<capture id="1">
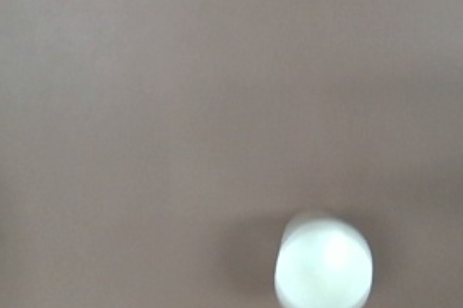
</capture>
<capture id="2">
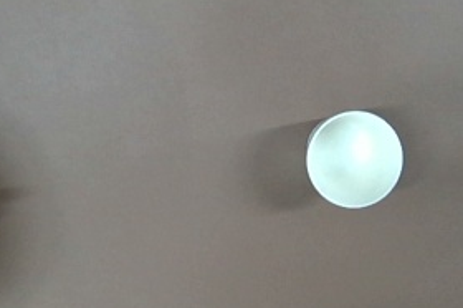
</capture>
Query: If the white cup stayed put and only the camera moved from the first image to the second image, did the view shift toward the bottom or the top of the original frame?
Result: the bottom
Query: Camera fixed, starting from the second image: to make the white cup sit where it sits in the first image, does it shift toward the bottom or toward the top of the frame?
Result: toward the bottom
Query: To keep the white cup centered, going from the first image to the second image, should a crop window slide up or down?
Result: up
